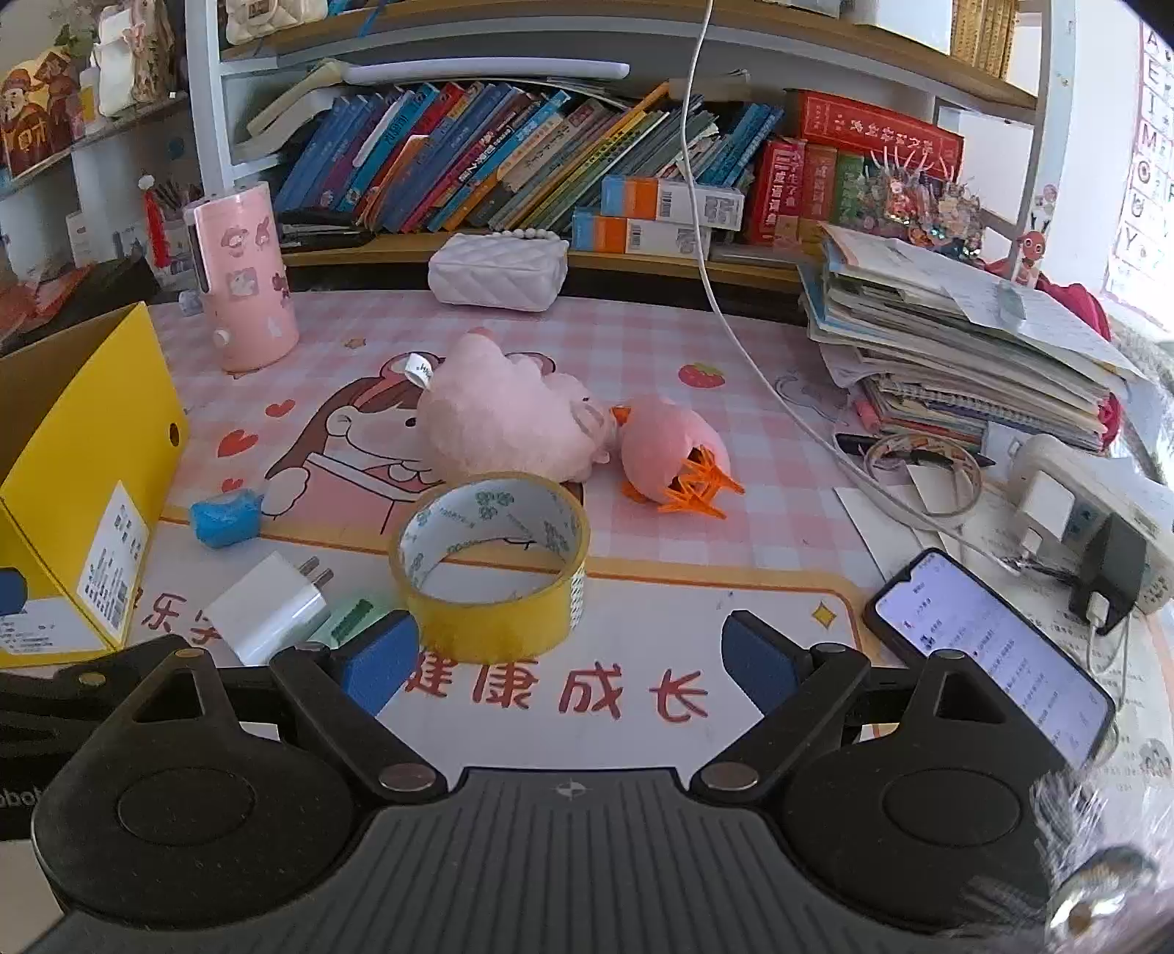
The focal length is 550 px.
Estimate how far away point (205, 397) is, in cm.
40.0
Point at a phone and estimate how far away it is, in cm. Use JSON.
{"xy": [935, 604], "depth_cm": 23.8}
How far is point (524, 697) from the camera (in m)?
0.221
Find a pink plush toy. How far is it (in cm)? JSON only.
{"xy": [491, 412], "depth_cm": 27.4}
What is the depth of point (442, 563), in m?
0.275
